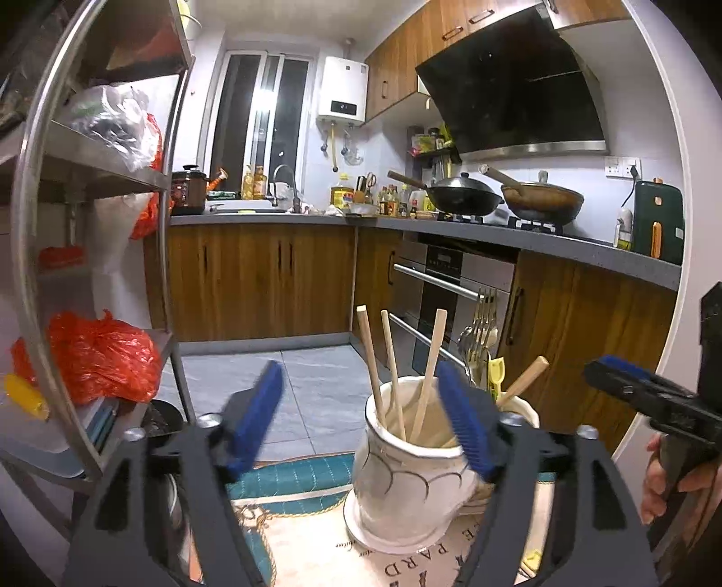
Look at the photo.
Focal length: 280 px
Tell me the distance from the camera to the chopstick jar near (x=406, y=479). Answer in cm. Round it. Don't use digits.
Fourteen centimetres.
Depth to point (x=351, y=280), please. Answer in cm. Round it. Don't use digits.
One hundred sixty-four centimetres.
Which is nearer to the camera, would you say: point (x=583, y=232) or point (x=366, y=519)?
Point (x=366, y=519).
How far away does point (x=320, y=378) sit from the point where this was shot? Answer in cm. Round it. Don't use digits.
One hundred thirty-six centimetres.
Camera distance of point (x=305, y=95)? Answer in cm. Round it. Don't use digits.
One hundred eighty centimetres.
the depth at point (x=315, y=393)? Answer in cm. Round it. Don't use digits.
One hundred twenty-four centimetres.
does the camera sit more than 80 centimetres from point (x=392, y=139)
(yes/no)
Yes.
